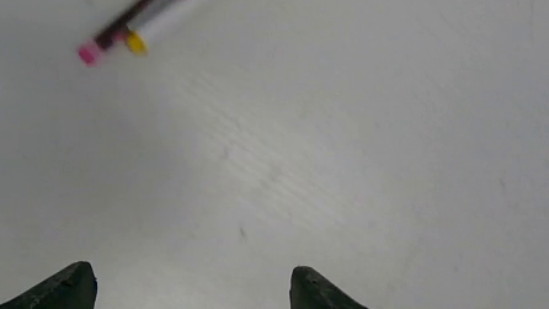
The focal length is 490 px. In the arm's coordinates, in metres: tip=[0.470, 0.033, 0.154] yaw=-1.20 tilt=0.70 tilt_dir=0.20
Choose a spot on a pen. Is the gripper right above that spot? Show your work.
Pen: pixel (171, 14)
Spot straight below the gripper: (167, 204)
Gap right in the image ~ 0.003 m
Gap up in the image ~ 0.105 m
Image right, in the arm's axes = (cos(yaw), sin(yaw)) = (cos(-1.20), sin(-1.20)) = (0.362, -0.932)
Image up, in the arm's axes = (-sin(yaw), cos(yaw)) = (0.932, 0.362)
Move = gap right * image right + gap up * image up = 0.003 * (0.362, -0.932) + 0.105 * (0.932, 0.362) = (0.099, 0.035) m
Target = tip + move = (0.470, 0.033) + (0.099, 0.035) = (0.569, 0.068) m
Distance to move = sqrt(0.099**2 + 0.035**2) = 0.105 m
Lined up (within 0.02 m)? 0.105 >= 0.02, so no
